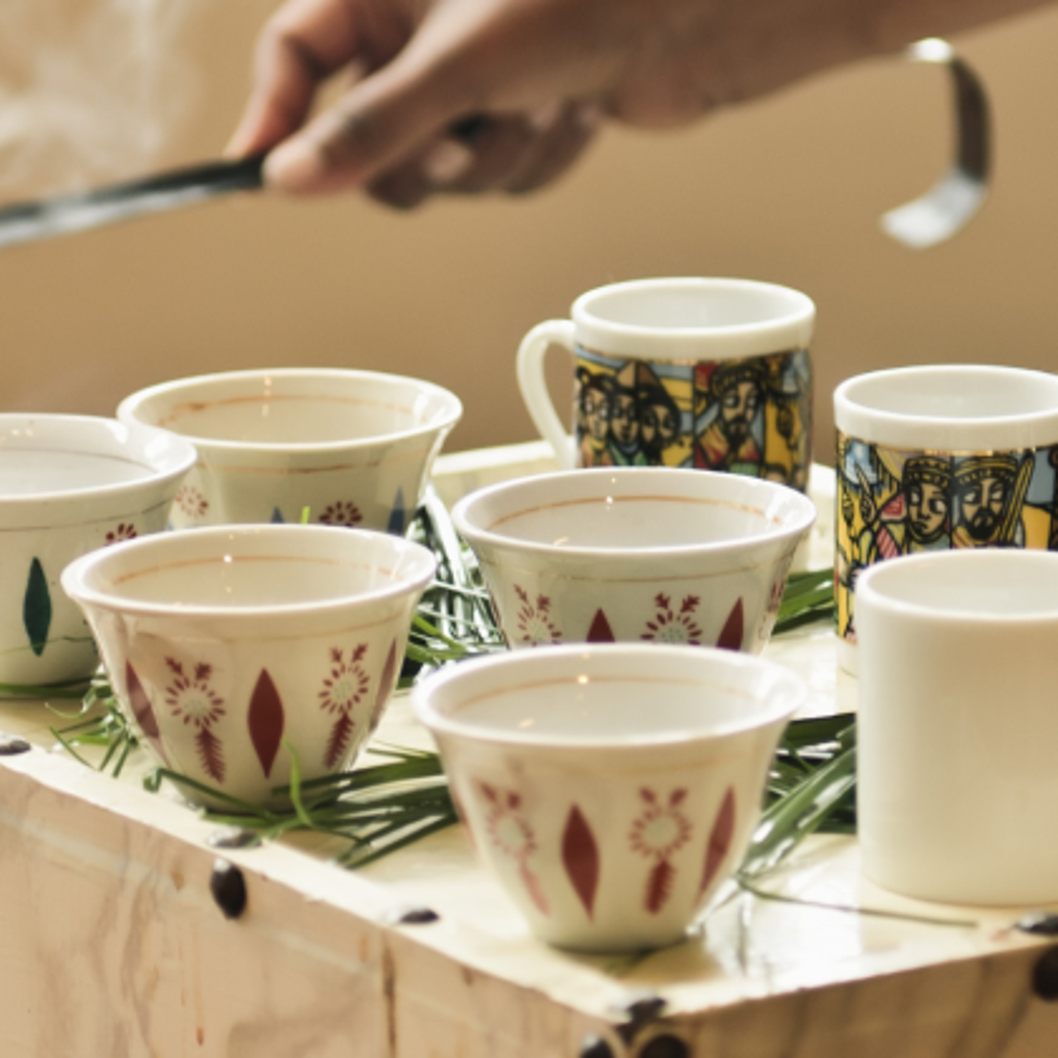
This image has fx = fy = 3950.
For the white ceramic cup at (610,779), the width is 6.3 cm.
Looking at the yellow painted mug at (681,379) and the white ceramic cup at (610,779), the camera sits closer to the white ceramic cup.
Measured along its longest side, the yellow painted mug at (681,379) is about 7.2 cm.
